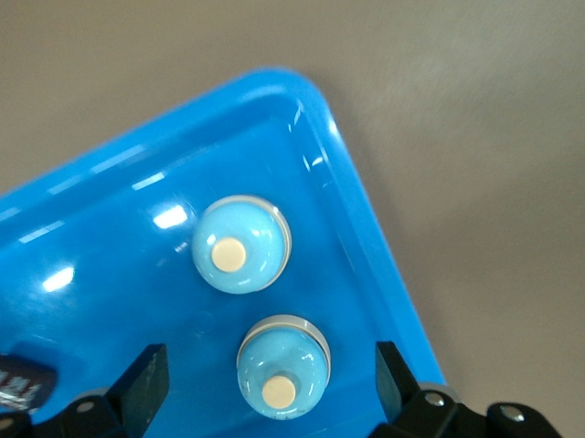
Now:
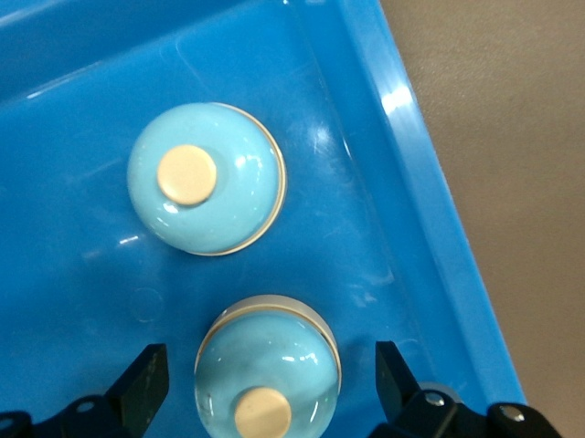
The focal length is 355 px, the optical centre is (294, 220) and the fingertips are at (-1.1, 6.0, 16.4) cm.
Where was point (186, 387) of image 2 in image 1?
[230, 375]
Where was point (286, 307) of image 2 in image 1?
[293, 324]
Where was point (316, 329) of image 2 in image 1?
[313, 339]
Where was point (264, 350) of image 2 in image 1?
[279, 352]
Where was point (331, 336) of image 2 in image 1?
[324, 341]
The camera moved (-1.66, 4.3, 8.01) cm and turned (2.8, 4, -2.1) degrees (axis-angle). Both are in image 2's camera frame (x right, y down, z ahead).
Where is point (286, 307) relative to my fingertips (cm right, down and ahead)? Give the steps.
In image 1: (293, 324)
Lens distortion: small
Without the rotation = (293, 324) rotated by (-2.8, -4, 2.1) degrees = (264, 343)
Parallax in y = 343 - 307 = 36 px
Pixels from centre = 343 - 220 = 123 px
Depth = (focal length · move down - pixels from centre · move ahead) / parallax = (355 · 4.3 - 123 · 8.01) / 36 = (1526.5 - 985.23) / 36 = 541.27 / 36 = 15.0 cm
Right of the camera = (x - centre x) · depth / focal length = (286 - 294) · 15.0 / 355 = -0.3 cm
Down from the camera = (y - centre y) · depth / focal length = (307 - 220) · 15.0 / 355 = 3.7 cm
From the fingertips = (right, down, depth) - fingertips = (-0.3, 3.7, 15.0) - (-1.1, 6.0, 16.4) = (0.8, -2.3, -1.4) cm
Between the fingers? no
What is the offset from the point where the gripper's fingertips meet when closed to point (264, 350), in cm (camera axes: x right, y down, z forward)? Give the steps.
In image 1: (279, 352)
Lens distortion: small
Without the rotation = (279, 352) rotated by (-2.8, -4, 2.1) degrees = (248, 372)
Parallax in y = 372 - 350 = 22 px
Pixels from centre = 372 - 220 = 152 px
Depth = (focal length · move down - pixels from centre · move ahead) / parallax = (355 · 4.3 - 152 · 8.01) / 22 = (1526.5 - 1217.52) / 22 = 308.98 / 22 = 14.0 cm
Right of the camera = (x - centre x) · depth / focal length = (264 - 294) · 14.0 / 355 = -1.2 cm
Down from the camera = (y - centre y) · depth / focal length = (350 - 220) · 14.0 / 355 = 5.1 cm
From the fingertips = (right, down, depth) - fingertips = (-1.2, 5.1, 14.0) - (-1.1, 6.0, 16.4) = (-0.1, -0.9, -2.4) cm
Between the fingers? maybe
